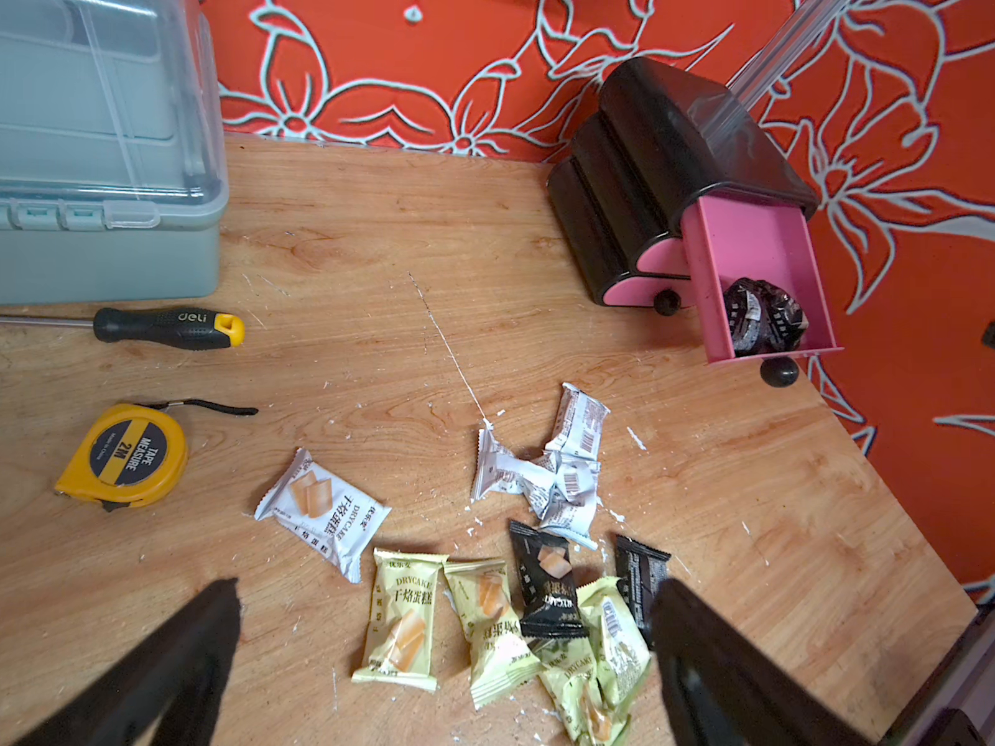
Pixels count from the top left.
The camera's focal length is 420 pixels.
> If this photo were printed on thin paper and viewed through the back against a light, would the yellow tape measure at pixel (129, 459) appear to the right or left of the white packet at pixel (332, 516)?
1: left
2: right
2
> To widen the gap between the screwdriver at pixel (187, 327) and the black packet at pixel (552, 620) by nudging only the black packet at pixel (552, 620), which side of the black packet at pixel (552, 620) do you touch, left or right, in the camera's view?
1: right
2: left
2
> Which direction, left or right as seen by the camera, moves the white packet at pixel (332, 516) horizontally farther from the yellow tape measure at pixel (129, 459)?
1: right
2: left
1
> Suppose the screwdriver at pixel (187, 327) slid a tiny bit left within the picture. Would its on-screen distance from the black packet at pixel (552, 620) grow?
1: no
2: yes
2
